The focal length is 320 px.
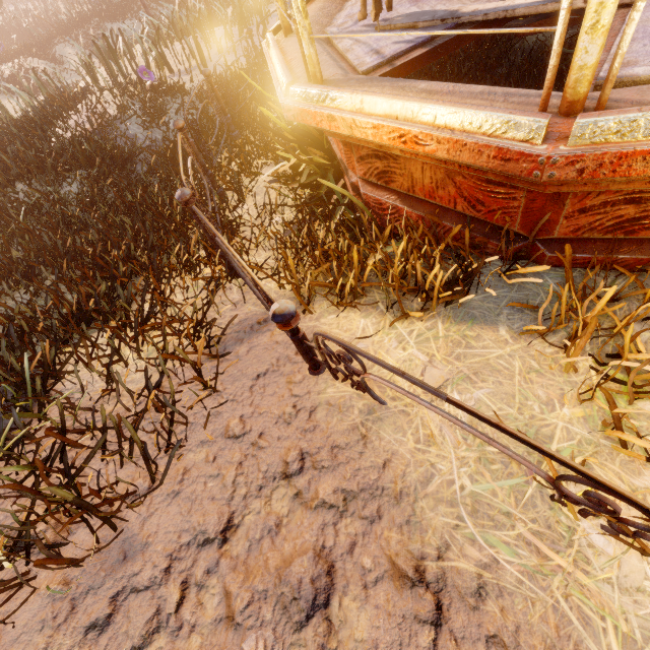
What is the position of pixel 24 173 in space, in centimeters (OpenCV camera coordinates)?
(-547, -277, 592)

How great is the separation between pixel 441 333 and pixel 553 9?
2.66 metres

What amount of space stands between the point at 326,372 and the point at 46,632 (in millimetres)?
1860

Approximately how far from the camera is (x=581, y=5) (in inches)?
94.1

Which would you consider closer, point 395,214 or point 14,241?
point 395,214

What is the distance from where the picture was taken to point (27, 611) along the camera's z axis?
4.92 ft

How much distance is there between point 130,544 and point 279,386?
1.20m

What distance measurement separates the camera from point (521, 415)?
5.62 ft

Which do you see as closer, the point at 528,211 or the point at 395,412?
the point at 395,412

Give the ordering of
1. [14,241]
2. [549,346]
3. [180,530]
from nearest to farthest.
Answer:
[180,530] → [549,346] → [14,241]

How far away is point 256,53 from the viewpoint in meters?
6.78

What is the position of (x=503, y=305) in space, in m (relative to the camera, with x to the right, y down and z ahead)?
(1.26, -0.14, 2.30)

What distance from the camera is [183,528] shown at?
1.72 meters

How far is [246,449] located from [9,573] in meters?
1.24

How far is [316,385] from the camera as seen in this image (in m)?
2.30

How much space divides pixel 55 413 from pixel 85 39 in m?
22.2

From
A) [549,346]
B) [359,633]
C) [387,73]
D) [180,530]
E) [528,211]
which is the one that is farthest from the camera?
[387,73]

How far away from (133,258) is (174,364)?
6.81ft

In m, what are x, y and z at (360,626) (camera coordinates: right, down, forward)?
(0.13, 1.15, 1.24)

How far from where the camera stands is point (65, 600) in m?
1.53

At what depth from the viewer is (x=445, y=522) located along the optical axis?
1.43 meters

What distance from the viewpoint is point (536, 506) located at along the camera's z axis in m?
1.41

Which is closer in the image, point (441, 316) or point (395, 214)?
point (441, 316)
